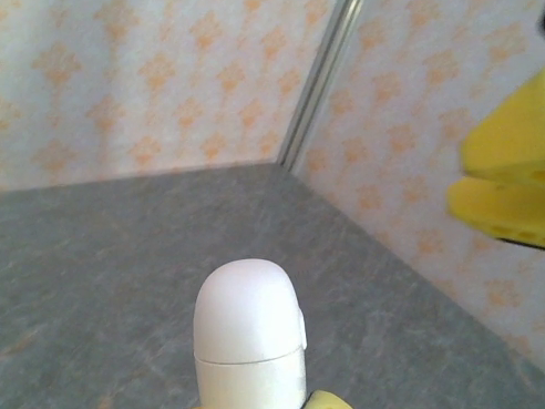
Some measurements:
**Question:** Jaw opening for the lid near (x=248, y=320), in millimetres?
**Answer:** 20

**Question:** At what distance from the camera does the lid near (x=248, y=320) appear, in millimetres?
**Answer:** 76

